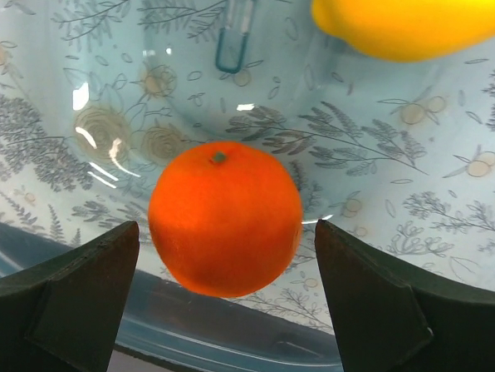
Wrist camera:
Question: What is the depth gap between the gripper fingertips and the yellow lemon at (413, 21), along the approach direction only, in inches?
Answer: 0.7in

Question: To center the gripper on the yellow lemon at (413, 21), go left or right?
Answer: right

